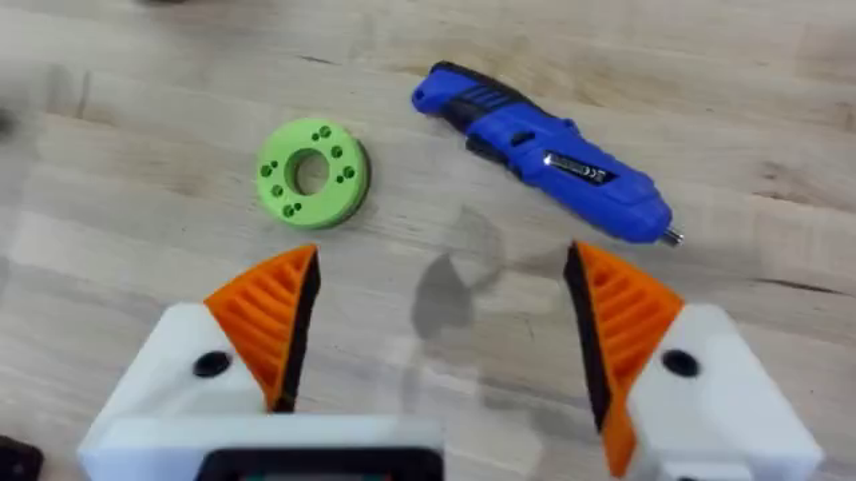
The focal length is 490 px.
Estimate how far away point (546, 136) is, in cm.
34.1
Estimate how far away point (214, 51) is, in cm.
43.2
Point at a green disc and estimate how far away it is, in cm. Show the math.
Position in the image: (308, 138)
Edge pixels: (257, 173), (368, 173)
Apparent span = 368 - 257 = 111 px
Physical span: about 9.2 cm
Depth = focal length * physical span / apparent span = 490 * 9.2 / 111 = 40.6 cm
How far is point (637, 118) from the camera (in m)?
0.372
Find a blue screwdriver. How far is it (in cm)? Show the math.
Position in the image: (532, 140)
Edge pixels: (426, 78), (678, 231)
Apparent span = sqrt((678 - 426)^2 + (231 - 78)^2) = 295 px
Physical span: about 21.9 cm
Depth = focal length * physical span / apparent span = 490 * 21.9 / 295 = 36.4 cm
